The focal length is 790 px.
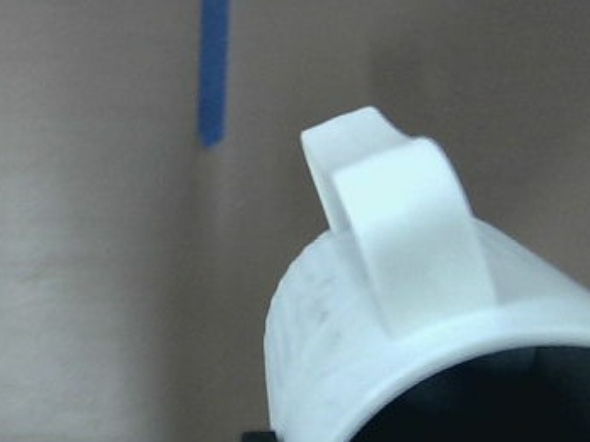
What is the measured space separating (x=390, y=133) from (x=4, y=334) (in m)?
0.180

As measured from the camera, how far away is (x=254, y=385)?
0.999ft

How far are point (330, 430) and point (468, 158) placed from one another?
181mm

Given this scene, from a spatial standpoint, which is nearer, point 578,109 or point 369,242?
point 369,242

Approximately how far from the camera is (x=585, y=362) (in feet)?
0.659

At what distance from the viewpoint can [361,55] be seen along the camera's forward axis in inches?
11.20

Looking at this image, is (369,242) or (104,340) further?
(104,340)

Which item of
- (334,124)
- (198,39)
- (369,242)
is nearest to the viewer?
(369,242)

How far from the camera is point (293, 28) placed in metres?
0.281

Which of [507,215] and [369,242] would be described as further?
[507,215]

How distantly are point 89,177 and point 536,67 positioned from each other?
16.5 centimetres

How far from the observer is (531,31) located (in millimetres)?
287

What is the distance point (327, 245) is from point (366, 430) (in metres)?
0.063

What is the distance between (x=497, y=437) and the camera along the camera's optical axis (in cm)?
21.7

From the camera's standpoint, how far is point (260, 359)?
0.994ft

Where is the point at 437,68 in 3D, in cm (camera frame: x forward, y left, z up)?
(28.7, -5.0, 5.4)

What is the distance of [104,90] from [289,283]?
4.72 inches

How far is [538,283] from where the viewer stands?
6.44 inches

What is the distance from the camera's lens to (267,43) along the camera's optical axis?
28.2 cm

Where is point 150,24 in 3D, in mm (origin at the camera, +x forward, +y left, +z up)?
(278, 51, 70)

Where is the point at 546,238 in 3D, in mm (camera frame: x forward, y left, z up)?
(301, -92, -7)

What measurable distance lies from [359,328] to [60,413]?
191 mm

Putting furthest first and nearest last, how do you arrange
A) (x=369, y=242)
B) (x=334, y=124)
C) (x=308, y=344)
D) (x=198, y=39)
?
1. (x=198, y=39)
2. (x=334, y=124)
3. (x=308, y=344)
4. (x=369, y=242)
